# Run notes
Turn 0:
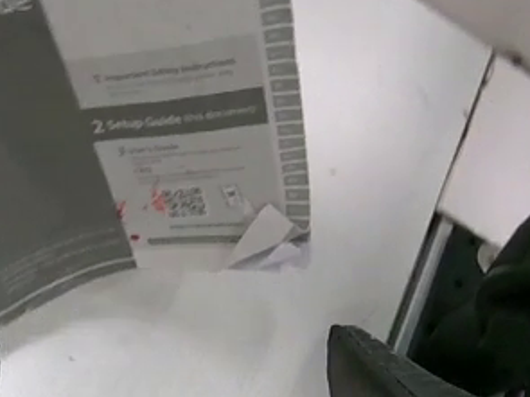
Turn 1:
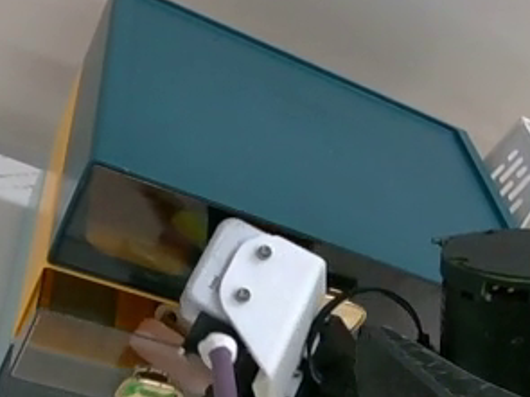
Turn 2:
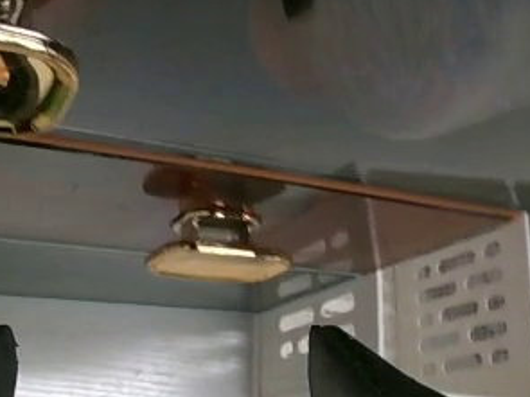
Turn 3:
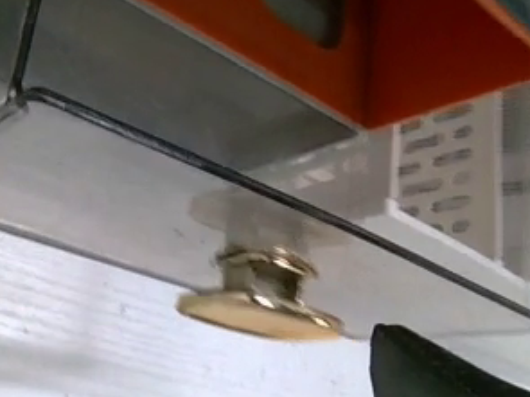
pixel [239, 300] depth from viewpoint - 15 centimeters
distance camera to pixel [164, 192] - 13 centimeters
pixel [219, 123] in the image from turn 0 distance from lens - 31 centimeters
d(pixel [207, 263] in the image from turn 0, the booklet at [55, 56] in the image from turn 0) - 13 centimeters
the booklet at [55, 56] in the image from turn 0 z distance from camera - 29 centimeters
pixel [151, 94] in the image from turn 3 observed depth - 27 centimeters
